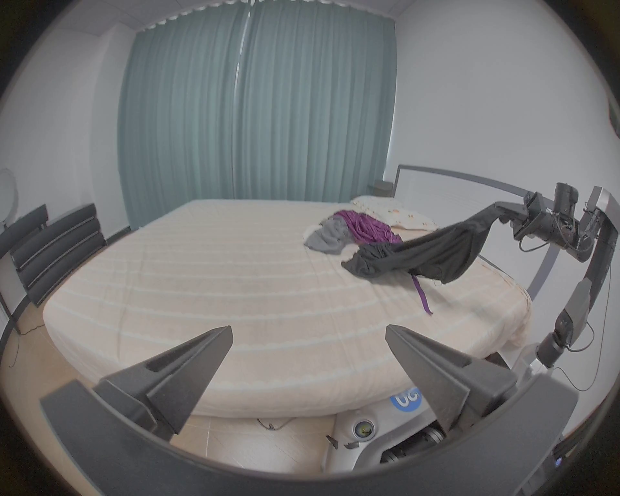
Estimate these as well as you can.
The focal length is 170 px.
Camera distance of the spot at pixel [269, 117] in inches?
54.1

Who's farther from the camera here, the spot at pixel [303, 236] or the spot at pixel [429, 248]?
spot at pixel [303, 236]

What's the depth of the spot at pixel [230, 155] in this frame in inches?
58.8

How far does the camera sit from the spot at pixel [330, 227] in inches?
26.1

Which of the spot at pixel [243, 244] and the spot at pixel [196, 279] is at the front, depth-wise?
spot at pixel [196, 279]

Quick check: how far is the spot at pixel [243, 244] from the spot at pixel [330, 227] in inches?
14.1

